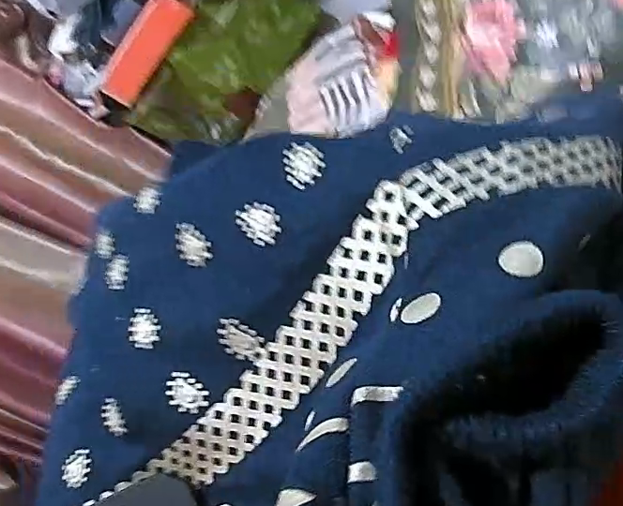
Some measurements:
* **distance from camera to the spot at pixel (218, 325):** 0.13 metres
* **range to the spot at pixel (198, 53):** 1.35 metres
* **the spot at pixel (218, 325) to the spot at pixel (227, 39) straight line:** 1.39 metres
